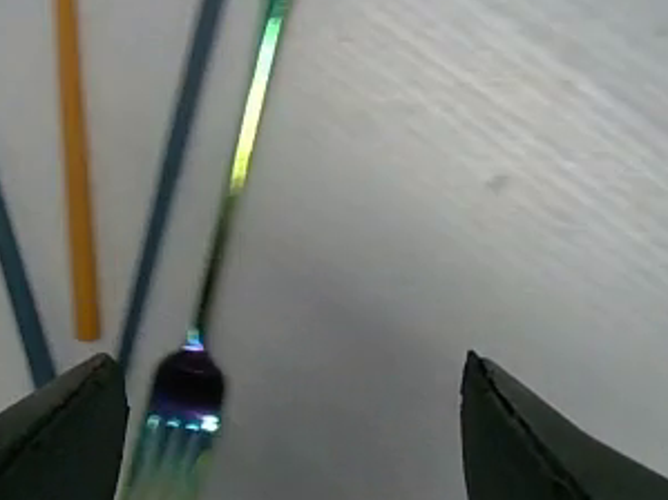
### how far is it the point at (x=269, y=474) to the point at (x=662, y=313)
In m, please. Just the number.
0.127

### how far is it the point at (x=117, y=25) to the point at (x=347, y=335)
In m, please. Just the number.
0.116

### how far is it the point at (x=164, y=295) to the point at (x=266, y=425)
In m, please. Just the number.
0.051

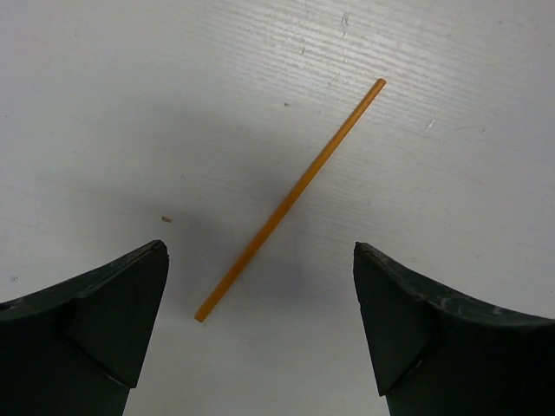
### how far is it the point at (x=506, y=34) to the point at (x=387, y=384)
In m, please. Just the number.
0.182

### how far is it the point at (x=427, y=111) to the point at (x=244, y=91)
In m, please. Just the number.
0.101

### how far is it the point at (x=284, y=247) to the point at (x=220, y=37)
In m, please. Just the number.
0.126

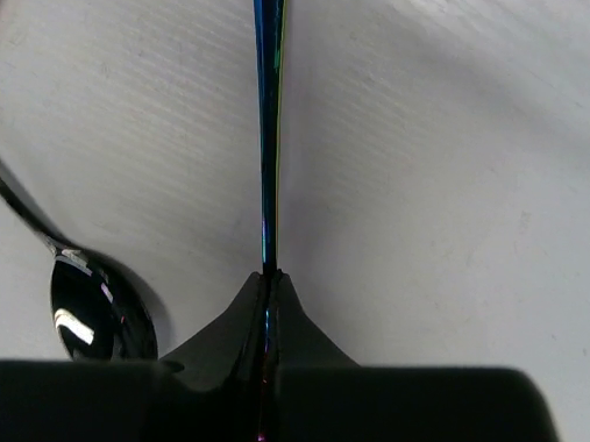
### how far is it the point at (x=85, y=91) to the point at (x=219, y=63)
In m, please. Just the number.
0.042

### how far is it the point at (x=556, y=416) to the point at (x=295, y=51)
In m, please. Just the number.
0.172

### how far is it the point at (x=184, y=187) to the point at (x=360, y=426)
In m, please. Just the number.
0.125

